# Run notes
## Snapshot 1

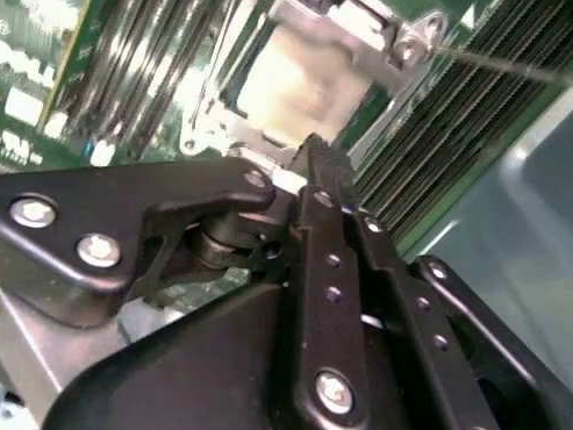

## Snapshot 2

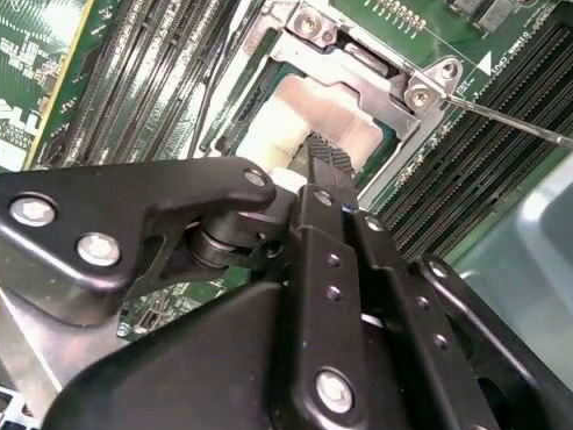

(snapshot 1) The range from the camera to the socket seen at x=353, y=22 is 166 mm.
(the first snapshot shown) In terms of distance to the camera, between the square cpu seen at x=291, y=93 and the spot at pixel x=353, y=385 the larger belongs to the square cpu seen at x=291, y=93.
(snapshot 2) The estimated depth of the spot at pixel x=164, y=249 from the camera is 98 mm.
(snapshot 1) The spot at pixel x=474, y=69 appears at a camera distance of 181 mm.
